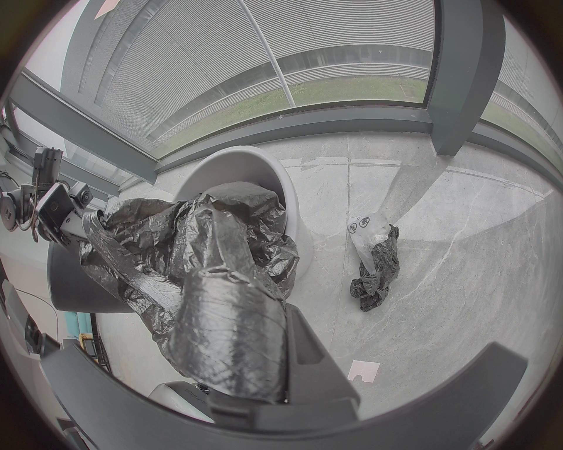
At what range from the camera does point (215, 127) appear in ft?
1.765

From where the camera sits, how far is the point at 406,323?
22.7cm

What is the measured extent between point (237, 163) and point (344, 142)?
1.107ft

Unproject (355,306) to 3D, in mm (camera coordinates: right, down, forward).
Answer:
(159, 171, 282)

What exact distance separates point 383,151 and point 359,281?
1.117ft

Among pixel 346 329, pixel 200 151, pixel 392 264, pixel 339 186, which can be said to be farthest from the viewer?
pixel 200 151

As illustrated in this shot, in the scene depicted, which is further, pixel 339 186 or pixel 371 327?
pixel 339 186

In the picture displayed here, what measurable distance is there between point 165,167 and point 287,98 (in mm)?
781

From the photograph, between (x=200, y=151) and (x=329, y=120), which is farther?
(x=200, y=151)

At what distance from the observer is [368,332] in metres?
0.254

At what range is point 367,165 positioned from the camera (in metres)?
0.344

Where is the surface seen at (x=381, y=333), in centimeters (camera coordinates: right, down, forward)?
(21.4, 22.7, 24.3)

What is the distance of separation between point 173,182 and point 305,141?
2.257ft

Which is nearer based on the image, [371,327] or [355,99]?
[371,327]

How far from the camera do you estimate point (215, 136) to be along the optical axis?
0.564m

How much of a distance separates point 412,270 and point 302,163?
0.388m

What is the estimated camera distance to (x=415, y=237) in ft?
0.874

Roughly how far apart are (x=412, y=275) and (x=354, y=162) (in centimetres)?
30.6

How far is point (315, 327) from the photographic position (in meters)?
0.302

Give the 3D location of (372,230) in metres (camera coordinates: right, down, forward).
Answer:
(0.165, 0.008, 0.249)

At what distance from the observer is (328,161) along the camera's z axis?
38.8 cm

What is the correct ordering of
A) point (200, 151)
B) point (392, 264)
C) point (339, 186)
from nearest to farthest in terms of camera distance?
1. point (392, 264)
2. point (339, 186)
3. point (200, 151)

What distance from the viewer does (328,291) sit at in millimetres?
313
